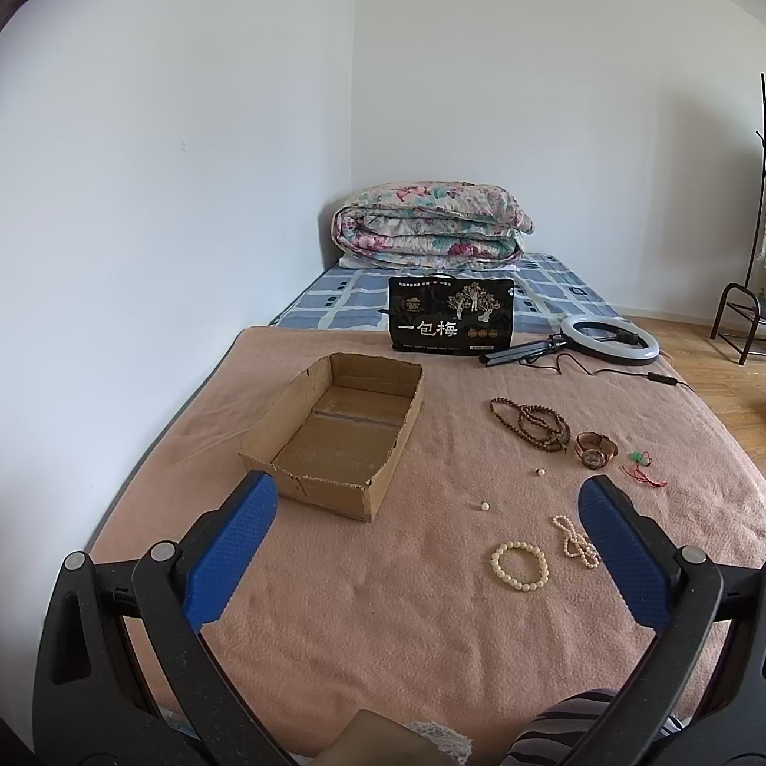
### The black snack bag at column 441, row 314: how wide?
Best guess: 146 millimeters.

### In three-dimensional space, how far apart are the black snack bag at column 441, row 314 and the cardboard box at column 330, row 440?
Estimated: 326 millimeters.

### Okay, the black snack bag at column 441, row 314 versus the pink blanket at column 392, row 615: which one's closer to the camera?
The pink blanket is nearer the lens.

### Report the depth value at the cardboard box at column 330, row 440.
Maybe 480 millimeters.

